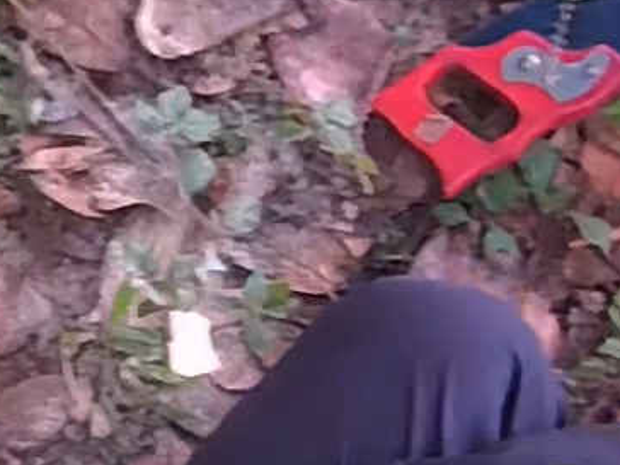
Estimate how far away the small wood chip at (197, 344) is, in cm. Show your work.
Edges: (191, 310), (191, 378)
Actual size ~ 4.6 cm
Apparent size = 378 - 310 = 68 px
Focal length ~ 990 px
Depth = focal length * actual size / apparent size = 990 * 4.6 / 68 = 67.0 cm
